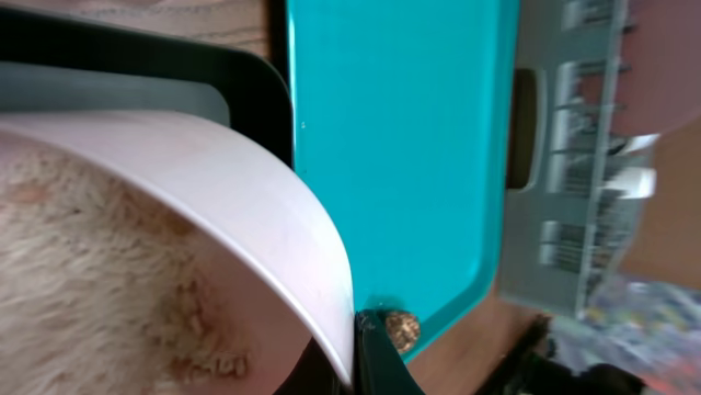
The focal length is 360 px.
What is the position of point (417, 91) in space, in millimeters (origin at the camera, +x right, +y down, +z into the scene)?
(55, -89, 298)

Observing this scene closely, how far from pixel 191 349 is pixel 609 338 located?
4.276ft

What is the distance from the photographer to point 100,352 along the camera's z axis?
11.9 centimetres

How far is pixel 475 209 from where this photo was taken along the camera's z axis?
1.345 feet

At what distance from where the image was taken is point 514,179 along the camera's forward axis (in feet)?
1.57

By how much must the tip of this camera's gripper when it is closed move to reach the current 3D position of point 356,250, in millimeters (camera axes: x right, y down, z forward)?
(5, 6, 176)

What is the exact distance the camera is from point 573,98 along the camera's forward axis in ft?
1.34

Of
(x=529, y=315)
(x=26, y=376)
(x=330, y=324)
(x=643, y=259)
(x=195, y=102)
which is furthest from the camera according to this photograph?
(x=643, y=259)

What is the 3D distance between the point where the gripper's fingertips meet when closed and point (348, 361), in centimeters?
2.7

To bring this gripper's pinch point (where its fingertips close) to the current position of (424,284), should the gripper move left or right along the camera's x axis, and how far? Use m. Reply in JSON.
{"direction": "right", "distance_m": 0.073}

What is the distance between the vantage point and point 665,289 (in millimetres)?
950

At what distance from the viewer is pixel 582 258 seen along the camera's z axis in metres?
0.43

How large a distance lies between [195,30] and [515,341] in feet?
2.06

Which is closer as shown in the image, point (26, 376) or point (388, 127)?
point (26, 376)

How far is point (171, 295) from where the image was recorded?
12.9 cm

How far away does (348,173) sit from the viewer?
0.831 ft

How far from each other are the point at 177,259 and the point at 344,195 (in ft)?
0.46

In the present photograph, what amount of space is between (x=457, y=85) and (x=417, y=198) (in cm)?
11.8

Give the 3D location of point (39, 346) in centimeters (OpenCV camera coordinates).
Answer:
(-9.7, 4.6, 10.9)

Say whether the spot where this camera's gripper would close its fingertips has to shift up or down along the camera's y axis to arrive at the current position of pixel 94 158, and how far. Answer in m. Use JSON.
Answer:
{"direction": "up", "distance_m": 0.040}

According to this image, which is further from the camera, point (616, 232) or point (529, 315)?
point (616, 232)

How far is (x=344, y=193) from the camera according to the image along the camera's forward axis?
0.832ft

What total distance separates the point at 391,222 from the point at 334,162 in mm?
84

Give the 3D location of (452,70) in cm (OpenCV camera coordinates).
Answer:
(9.4, -11.9, 33.0)

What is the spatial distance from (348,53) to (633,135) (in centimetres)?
45.2

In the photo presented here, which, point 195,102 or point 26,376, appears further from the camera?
point 195,102

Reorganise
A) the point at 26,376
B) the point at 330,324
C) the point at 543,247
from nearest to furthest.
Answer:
1. the point at 330,324
2. the point at 26,376
3. the point at 543,247
